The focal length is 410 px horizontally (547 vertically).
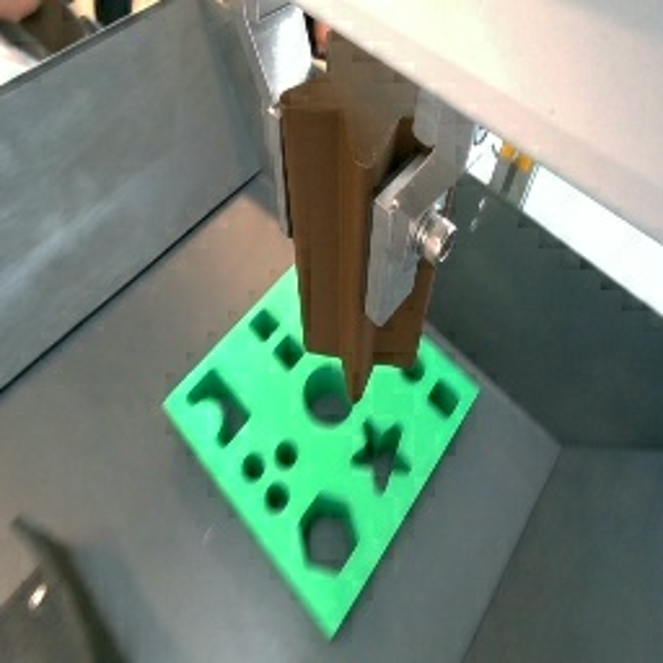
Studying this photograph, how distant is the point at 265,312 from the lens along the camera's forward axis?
18.02 inches

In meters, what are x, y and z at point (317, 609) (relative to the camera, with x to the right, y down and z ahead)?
(-0.006, 0.171, 0.328)

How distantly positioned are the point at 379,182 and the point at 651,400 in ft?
1.216

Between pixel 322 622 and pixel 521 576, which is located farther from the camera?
pixel 521 576

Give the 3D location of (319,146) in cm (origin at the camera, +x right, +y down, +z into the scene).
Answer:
(-0.1, -4.2, 12.3)

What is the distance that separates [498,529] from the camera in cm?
40.5

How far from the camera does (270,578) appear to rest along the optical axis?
1.258 feet

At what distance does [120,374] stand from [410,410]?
33.4 centimetres

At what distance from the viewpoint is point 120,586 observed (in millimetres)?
378

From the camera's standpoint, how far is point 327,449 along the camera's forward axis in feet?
1.268

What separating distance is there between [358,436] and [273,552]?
0.368 feet

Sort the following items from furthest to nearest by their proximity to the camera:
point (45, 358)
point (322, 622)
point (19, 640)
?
point (45, 358) > point (19, 640) > point (322, 622)

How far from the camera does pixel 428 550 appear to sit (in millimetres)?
396

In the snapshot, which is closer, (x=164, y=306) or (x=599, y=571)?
(x=599, y=571)

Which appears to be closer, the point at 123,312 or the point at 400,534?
the point at 400,534

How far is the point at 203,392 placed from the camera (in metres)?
0.427

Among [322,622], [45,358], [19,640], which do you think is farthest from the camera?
[45,358]

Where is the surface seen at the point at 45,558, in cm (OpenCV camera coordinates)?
(-23.1, 14.1, 33.2)

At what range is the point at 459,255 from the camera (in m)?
0.431

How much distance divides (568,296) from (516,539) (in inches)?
7.35

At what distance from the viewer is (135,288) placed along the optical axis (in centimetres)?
52.7

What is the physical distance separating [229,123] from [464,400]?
1.440 feet

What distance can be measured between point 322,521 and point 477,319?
23.6 centimetres
